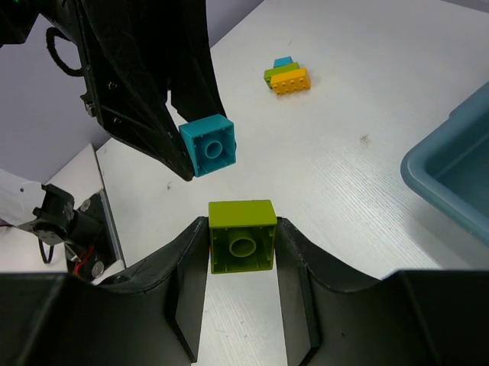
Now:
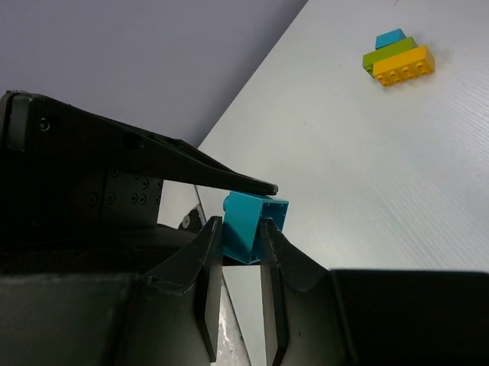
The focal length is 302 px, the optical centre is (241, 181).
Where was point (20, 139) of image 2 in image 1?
moved
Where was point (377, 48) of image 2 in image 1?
[274, 67]
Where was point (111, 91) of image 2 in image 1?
[26, 58]
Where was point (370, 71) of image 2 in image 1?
[269, 82]
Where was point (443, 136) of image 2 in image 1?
[313, 128]
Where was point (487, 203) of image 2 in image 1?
[336, 168]
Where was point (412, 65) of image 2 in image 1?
[297, 79]
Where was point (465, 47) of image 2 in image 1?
[328, 76]
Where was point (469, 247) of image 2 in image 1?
[324, 197]
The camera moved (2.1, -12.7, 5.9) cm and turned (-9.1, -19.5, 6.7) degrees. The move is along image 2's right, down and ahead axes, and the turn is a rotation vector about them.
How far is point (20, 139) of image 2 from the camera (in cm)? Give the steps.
Match in image 1: it moved, so can't triangulate
Depth ≈ 11.0 cm
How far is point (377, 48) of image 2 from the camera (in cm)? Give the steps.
Match in image 1: (274, 67)
Lens distortion: small
Corrected for the turn = (274, 67) rotated by (9.1, 19.5, -6.7) degrees = (374, -18)
Parallax in y = -18 - 48 = -66 px
Pixels from centre = -18 - 181 = -199 px
Depth = (focal length × move down - pixels from centre × move ahead) / parallax = (302 × (-12.7) - (-199) × 5.9) / (-66) = (-3835.4 - (-1174.1)) / (-66) = -2661.3 / (-66) = 40.3 cm
